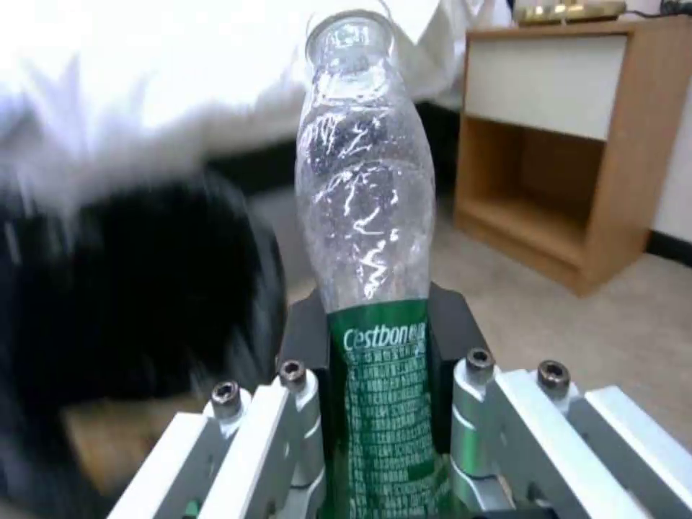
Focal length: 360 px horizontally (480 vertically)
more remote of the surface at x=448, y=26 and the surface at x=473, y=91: the surface at x=473, y=91
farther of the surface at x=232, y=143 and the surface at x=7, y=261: the surface at x=232, y=143
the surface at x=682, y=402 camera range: 591 mm
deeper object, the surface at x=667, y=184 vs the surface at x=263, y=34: the surface at x=667, y=184
